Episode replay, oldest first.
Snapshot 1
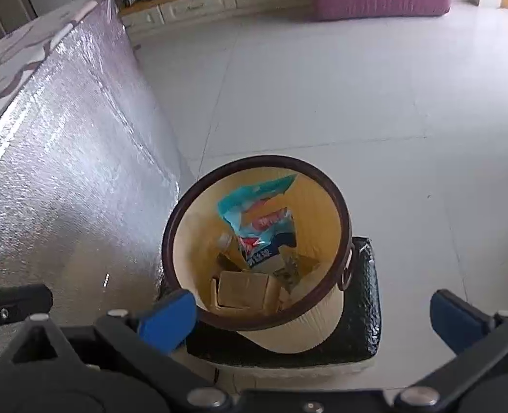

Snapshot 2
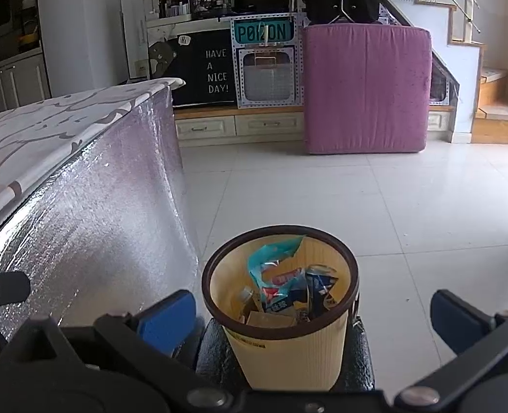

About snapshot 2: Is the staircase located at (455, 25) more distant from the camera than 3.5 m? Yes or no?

No

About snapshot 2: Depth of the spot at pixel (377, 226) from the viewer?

I'd estimate 1.47 m.

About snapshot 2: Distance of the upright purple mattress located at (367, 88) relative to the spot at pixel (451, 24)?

Around 0.72 m.

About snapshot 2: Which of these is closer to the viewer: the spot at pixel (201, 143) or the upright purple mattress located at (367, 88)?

The closer one is the upright purple mattress located at (367, 88).

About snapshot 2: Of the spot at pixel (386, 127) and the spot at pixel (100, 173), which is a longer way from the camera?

I'd go with the spot at pixel (386, 127).

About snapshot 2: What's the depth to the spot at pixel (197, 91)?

Its depth is about 2.30 m.

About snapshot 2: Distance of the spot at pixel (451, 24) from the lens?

Looks like 1.77 m.

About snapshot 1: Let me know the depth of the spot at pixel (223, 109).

I'd say 1.45 m.

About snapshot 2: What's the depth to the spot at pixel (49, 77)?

That's 2.28 m.

